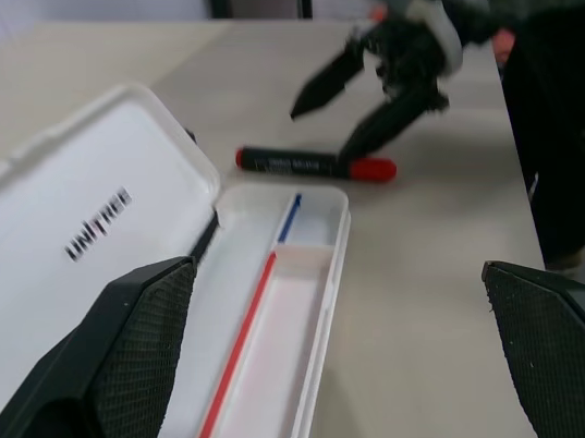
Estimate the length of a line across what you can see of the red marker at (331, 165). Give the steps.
True size ≈ 12.3 cm
Opposite edges: (235, 158), (395, 171)
Size in the image = √((395 − 235)² + (171 − 158)²) = 161 px
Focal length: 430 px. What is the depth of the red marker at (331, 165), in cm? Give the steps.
Depth = focal length × true size / size in the image = 430 × 12.3 / 161 = 32.9 cm
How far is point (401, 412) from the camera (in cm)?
18.2
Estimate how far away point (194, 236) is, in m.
0.260
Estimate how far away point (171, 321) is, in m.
0.087
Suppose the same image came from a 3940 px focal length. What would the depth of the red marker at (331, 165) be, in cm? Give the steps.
Depth = focal length × true size / size in the image = 3940 × 12.3 / 161 = 301.0 cm
